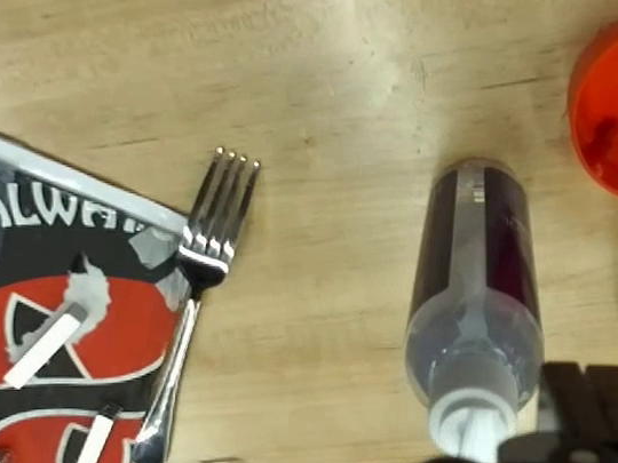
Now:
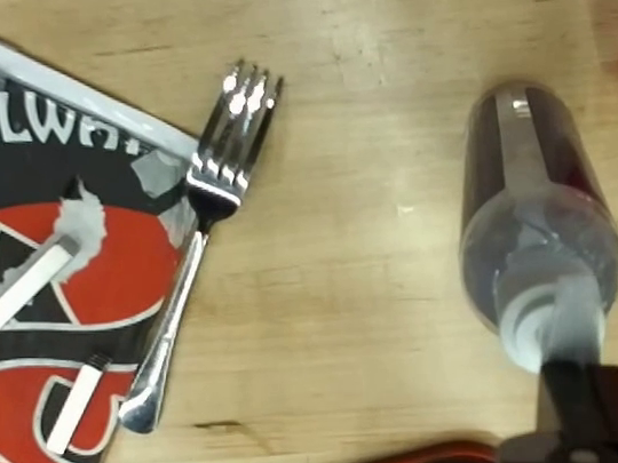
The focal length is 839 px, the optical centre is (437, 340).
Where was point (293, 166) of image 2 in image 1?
[274, 236]
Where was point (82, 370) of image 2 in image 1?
[97, 418]
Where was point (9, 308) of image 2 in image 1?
[29, 367]
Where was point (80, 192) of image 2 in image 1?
[85, 266]
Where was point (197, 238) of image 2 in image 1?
[190, 303]
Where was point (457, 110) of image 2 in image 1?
[417, 184]
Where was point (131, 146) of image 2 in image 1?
[128, 225]
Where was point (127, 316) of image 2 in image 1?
[133, 370]
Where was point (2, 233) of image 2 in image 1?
[19, 303]
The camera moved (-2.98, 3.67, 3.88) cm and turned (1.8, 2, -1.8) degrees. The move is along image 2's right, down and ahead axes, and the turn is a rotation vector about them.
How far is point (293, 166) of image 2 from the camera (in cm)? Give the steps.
In image 1: (274, 236)
Lens distortion: small
Corrected for the turn = (274, 236) rotated by (-1.8, -2, 1.8) degrees = (247, 256)
Shift in y = 256 - 166 = 90 px
Pixels from centre = 256 - 340 = -84 px
Depth = (focal length * move down - pixels from centre * move ahead) / shift = (839 * 3.67 - (-84) * 3.88) / 90 = (3079.13 - (-325.92)) / 90 = 3405.05 / 90 = 37.8 cm
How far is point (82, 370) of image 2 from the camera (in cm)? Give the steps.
In image 1: (97, 418)
Lens distortion: small
Corrected for the turn = (97, 418) rotated by (-1.8, -2, 1.8) degrees = (58, 435)
Shift in y = 435 - 370 = 65 px
Pixels from centre = 435 - 340 = 95 px
Depth = (focal length * move down - pixels from centre * move ahead) / shift = (839 * 3.67 - 95 * 3.88) / 65 = (3079.13 - 368.6) / 65 = 2710.53 / 65 = 41.7 cm
